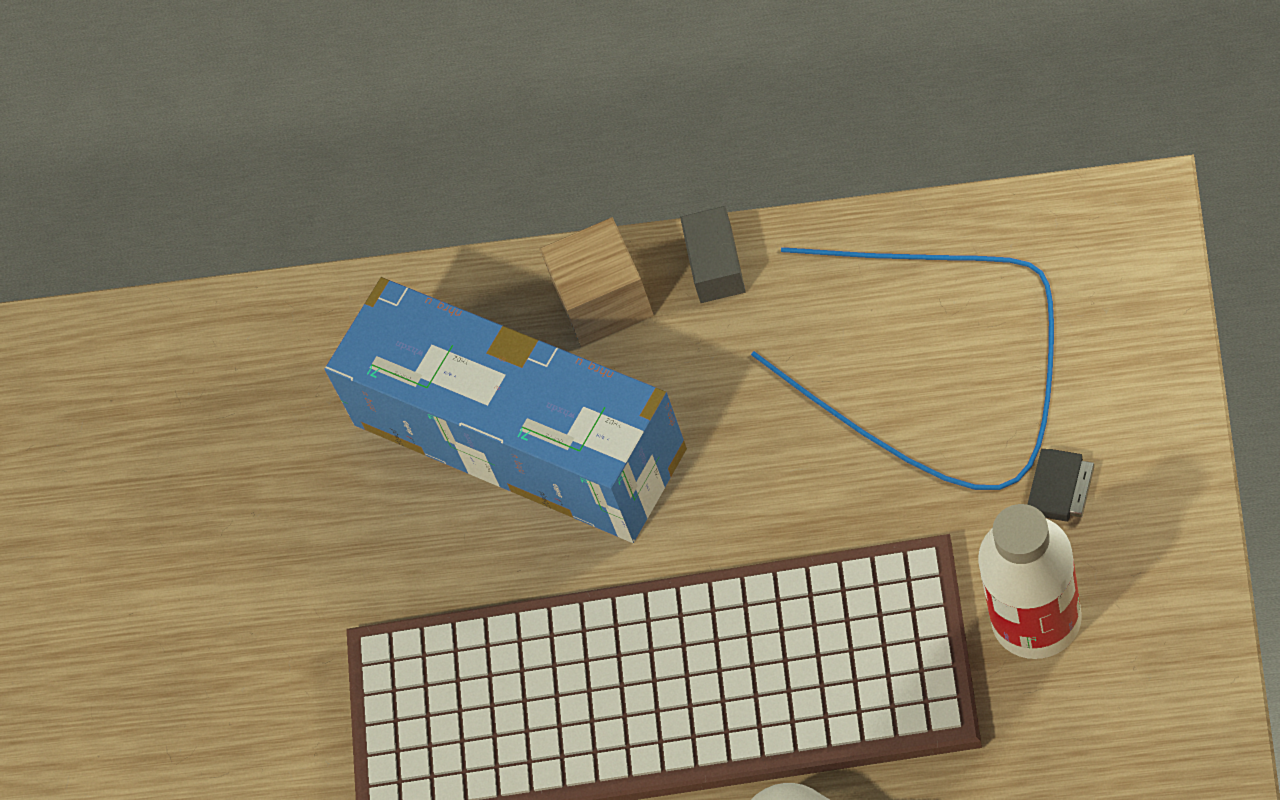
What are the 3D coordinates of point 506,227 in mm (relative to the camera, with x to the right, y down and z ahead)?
(-116, -150, 3056)

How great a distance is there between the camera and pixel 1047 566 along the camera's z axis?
1908 mm

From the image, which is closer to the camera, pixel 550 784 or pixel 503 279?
pixel 550 784

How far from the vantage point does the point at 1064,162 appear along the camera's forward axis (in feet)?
9.81

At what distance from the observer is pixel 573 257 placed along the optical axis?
6.913ft

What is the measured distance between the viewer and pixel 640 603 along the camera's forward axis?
2.03 meters

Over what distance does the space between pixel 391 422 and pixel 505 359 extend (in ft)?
0.29

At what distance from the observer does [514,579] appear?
2068mm

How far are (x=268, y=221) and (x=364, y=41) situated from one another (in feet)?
0.65

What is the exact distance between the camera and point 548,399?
6.671 ft

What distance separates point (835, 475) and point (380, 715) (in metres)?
0.30

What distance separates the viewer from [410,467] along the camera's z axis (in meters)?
2.12

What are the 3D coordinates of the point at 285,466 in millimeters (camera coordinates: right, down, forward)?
(-216, 40, 2130)

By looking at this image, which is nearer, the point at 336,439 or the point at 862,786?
the point at 862,786

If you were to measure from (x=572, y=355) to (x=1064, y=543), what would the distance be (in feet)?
1.04

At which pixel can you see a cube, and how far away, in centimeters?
(597, 281), 209.6 centimeters

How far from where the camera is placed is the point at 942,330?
209.5 centimetres

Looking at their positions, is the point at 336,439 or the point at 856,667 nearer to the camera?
the point at 856,667
